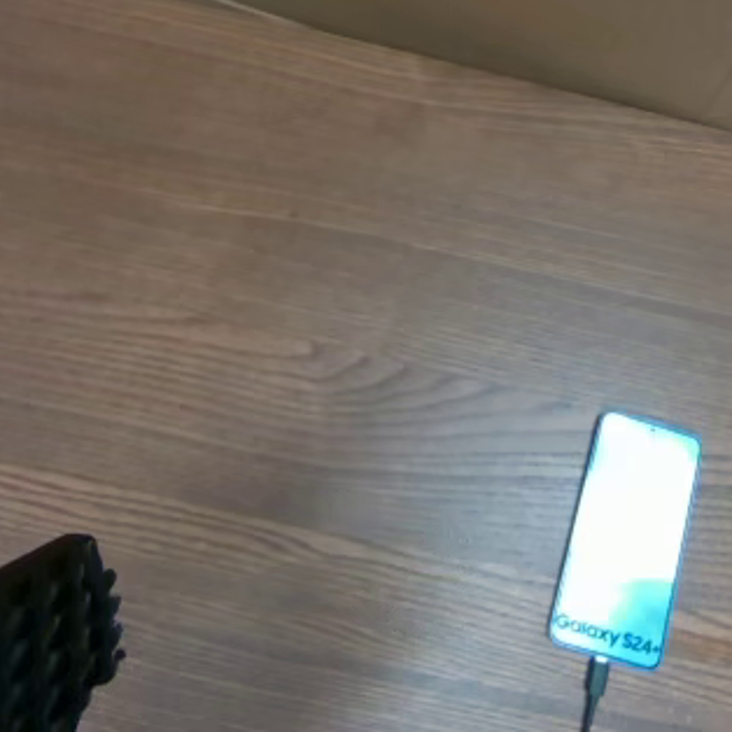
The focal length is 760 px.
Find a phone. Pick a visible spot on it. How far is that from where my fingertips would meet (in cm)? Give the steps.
Where the fingertips would meet: pixel (472, 582), depth: about 9.5 cm
Phone: pixel (621, 569), depth: about 50.2 cm
Forward = object depth - fingertip depth = 50.2 - 9.5 = 40.7 cm
Right of the fingertips: about 9.4 cm
Down from the fingertips: about 13.6 cm
Straight-line distance = sqrt(forward^2 + right^2 + down^2) = sqrt(40.7^2 + 9.4^2 + 13.6^2) = 43.9 cm
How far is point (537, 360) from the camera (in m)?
0.55
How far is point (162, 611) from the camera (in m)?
0.47
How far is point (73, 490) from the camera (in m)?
0.48
